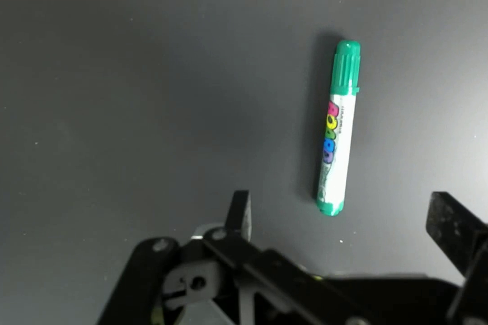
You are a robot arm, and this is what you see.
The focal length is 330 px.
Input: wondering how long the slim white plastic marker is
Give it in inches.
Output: 4.7 in
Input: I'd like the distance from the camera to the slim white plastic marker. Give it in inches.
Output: 8.7 in
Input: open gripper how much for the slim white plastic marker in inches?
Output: 0.7 in
